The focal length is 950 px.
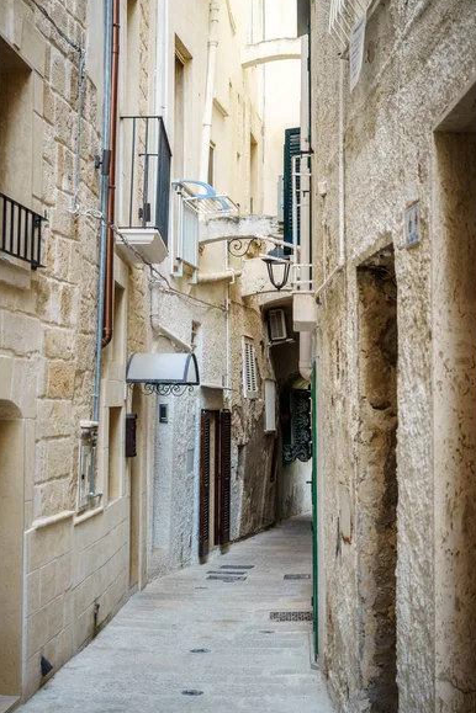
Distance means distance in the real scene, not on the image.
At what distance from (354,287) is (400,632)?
1.97m

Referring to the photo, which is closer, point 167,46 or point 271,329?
point 167,46

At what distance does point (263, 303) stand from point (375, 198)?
12.7 metres

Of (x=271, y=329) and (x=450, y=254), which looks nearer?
(x=450, y=254)

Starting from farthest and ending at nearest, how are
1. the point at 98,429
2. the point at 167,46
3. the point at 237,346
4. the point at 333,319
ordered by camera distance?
1. the point at 237,346
2. the point at 167,46
3. the point at 98,429
4. the point at 333,319

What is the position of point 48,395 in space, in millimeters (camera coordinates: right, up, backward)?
(-1317, -275, -6615)

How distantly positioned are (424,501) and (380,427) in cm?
161

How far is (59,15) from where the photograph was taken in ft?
22.3

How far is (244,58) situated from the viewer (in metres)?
17.0

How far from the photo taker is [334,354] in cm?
611

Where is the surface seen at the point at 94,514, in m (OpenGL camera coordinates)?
(-1.19, -1.31, -7.88)

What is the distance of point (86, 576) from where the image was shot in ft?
25.2

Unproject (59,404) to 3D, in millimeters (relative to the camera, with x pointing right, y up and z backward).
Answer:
(-1283, -346, -6842)

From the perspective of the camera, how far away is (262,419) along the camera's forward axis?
17.7m

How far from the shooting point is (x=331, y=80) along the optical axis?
20.8ft

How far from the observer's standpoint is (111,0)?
8221 millimetres

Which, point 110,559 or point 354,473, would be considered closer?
point 354,473

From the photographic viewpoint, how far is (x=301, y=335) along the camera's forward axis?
1005 centimetres

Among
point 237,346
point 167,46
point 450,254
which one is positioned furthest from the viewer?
point 237,346

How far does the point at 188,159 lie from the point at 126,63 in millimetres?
3239

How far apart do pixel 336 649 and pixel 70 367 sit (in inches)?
111

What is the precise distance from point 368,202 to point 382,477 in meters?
1.48

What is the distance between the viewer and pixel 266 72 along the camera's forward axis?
19.8 meters
